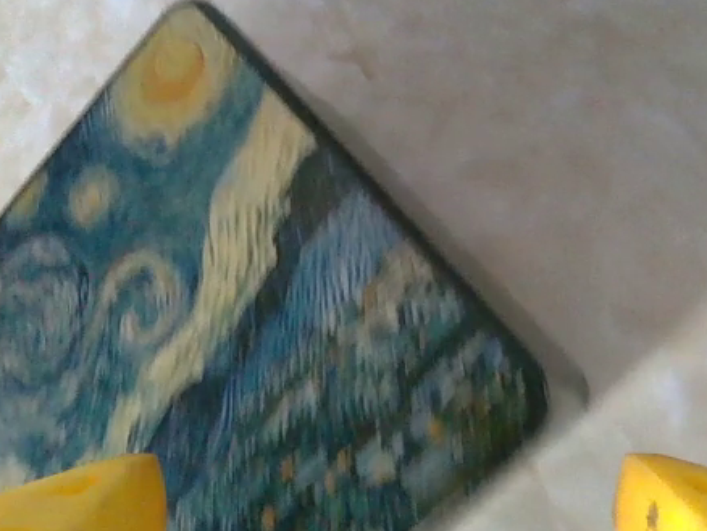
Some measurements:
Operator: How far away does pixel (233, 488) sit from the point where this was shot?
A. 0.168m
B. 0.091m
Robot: A
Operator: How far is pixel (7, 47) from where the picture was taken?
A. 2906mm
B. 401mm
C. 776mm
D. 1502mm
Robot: B
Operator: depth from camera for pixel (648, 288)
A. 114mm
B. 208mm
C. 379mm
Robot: B
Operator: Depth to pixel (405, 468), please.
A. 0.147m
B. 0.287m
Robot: A
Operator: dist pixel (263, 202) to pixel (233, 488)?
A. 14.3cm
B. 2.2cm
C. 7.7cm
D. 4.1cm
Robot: C
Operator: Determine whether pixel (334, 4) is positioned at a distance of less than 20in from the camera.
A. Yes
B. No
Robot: A
